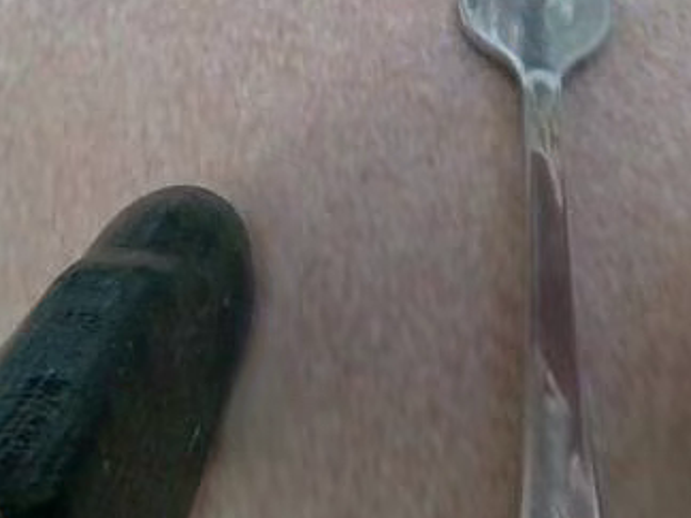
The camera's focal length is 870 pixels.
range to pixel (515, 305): 3.9 inches
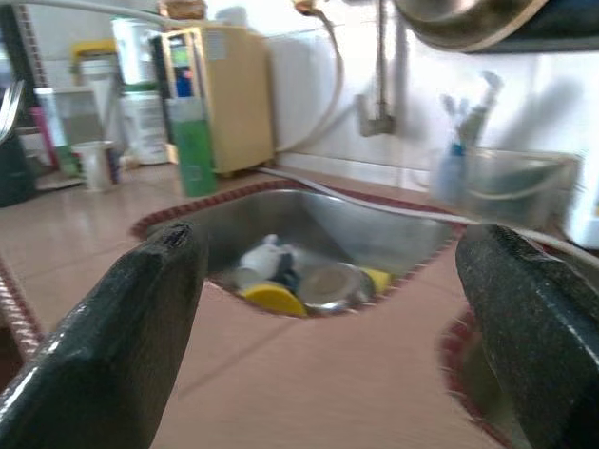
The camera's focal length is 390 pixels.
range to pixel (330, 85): 27.6 inches
